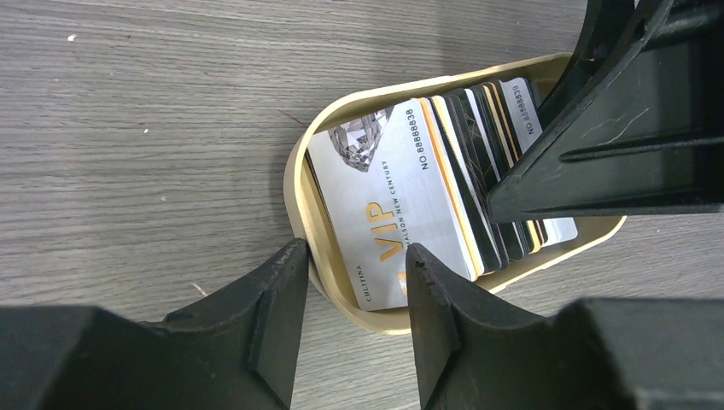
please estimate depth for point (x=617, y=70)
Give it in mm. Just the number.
126

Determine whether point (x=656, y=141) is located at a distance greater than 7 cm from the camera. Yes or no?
yes

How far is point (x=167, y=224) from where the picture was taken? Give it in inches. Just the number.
6.3

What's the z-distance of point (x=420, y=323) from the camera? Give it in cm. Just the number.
10.9

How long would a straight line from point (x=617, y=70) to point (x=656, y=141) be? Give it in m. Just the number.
0.029

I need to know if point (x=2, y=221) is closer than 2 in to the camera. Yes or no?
no

